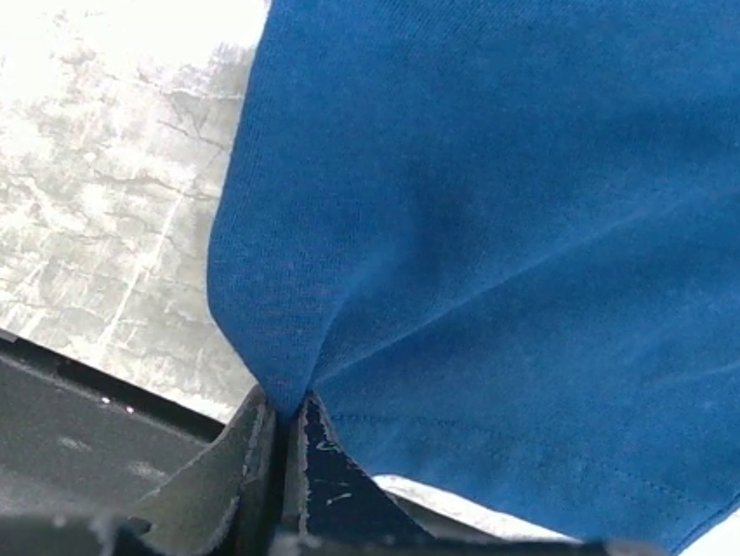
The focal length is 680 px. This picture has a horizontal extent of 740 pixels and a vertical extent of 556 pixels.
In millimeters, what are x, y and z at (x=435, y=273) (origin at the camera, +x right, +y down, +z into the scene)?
(14, -1, 153)

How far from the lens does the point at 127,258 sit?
15.5 cm

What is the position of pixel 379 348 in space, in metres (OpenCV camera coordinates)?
(0.002, 0.016, 0.156)

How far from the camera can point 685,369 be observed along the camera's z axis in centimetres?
16.9

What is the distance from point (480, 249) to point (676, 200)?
0.04m

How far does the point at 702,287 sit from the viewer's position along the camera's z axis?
15.9cm

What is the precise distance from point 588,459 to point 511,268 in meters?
0.06

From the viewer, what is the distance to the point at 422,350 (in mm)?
161

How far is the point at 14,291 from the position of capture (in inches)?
6.19

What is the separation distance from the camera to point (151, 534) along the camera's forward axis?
0.07 meters

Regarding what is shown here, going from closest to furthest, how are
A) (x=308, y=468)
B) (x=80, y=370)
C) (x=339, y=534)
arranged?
(x=339, y=534) → (x=308, y=468) → (x=80, y=370)

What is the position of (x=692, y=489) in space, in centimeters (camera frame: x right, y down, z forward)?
(8.5, 5.6, 18.3)

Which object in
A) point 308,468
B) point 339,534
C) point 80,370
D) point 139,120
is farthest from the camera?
point 80,370

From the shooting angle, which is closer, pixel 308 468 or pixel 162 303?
pixel 308 468

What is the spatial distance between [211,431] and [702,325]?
0.407 ft

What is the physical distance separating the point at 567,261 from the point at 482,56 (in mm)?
49

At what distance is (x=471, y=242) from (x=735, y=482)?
0.10 meters

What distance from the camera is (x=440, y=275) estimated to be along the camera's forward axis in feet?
0.50

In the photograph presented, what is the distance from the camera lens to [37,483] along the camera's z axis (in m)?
0.18

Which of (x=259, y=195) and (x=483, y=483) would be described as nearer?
(x=259, y=195)

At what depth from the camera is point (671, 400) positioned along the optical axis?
17.4 cm

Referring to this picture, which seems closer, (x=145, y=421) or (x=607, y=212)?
(x=607, y=212)

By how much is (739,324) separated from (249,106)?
12.2cm
